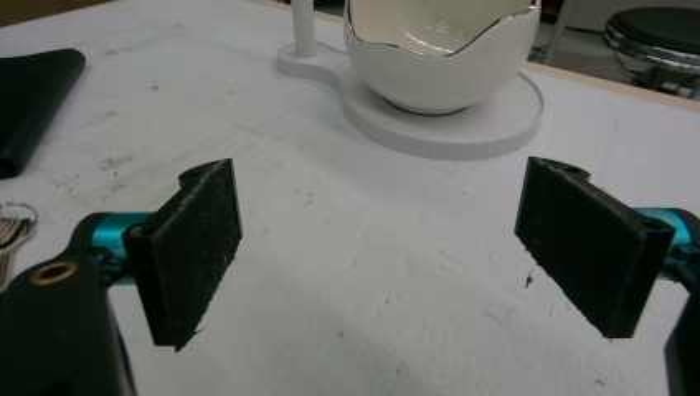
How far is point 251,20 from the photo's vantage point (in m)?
0.480

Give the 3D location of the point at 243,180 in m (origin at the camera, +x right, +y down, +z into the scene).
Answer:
(-0.071, -0.011, 0.239)

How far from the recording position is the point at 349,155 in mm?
259

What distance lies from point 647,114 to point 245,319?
1.158ft

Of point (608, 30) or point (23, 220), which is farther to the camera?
point (608, 30)

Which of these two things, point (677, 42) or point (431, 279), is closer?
point (431, 279)

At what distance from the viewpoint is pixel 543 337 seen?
16.0cm

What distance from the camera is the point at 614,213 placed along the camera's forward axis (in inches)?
3.01

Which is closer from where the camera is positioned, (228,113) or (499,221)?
(499,221)

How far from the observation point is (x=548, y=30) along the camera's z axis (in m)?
2.279

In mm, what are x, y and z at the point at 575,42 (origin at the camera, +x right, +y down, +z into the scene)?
(1343, -925, 2117)

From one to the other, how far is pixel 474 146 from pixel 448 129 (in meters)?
0.024

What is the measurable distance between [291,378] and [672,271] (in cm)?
13.1

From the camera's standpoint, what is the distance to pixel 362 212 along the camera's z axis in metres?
0.218

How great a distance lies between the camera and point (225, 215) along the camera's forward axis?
0.101 metres

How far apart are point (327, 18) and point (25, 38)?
1.213 feet

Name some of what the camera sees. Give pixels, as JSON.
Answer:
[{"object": "white egg-shaped bowl", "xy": [438, 50]}]

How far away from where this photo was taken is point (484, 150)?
25.3 centimetres
